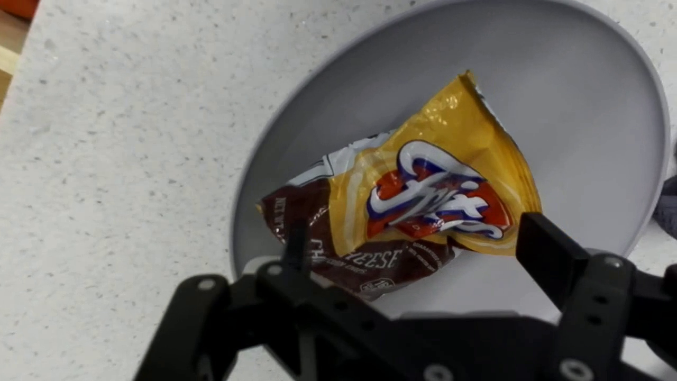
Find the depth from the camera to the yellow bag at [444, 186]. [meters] 0.174 m
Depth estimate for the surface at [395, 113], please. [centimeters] 19.8 cm
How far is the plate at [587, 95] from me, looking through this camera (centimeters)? 20.9 cm
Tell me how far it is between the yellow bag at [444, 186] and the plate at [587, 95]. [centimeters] 10.5 cm
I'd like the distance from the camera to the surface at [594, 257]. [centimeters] 12.2 cm
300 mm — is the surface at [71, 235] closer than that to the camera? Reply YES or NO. YES
